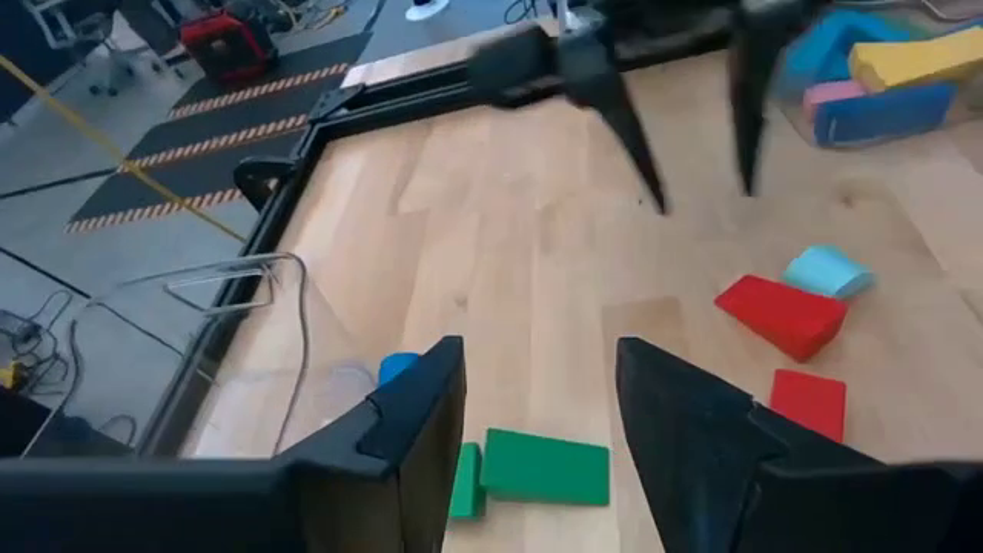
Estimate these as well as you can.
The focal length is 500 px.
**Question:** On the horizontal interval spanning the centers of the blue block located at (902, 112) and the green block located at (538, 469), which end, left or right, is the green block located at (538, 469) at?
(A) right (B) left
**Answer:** B

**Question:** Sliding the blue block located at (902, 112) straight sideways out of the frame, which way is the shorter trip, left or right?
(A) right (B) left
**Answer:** A

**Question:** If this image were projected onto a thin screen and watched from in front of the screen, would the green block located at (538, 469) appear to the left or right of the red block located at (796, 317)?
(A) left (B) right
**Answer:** A

